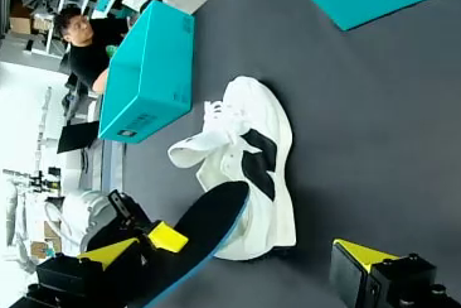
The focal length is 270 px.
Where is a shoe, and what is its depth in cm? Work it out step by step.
Position in the image: (270, 140)
Edges: (210, 101), (283, 249)
Size in the image = sqrt((283 - 210)^2 + (249 - 101)^2) = 165 px
Actual size: about 25.3 cm
Distance = focal length * actual size / size in the image = 270 * 25.3 / 165 = 41.4 cm
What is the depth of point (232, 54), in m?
0.533
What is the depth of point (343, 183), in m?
0.322
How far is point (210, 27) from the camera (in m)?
0.619
